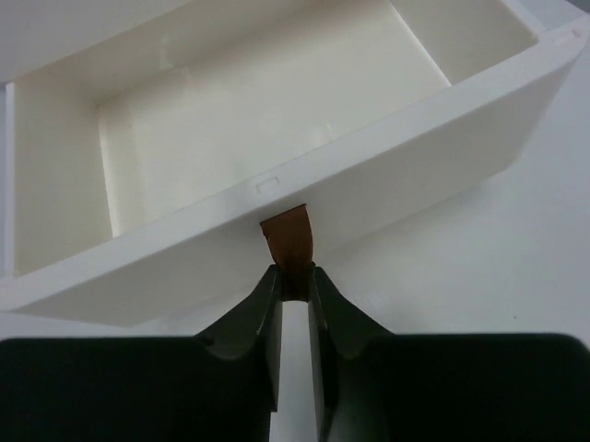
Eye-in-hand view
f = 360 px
Swinging the camera right or left: which one points it more away from the open drawer seen at (387, 157)? left
If the goal is to get the open drawer seen at (387, 157) farther from the photo's vertical midline, should I tap its left or right side? left
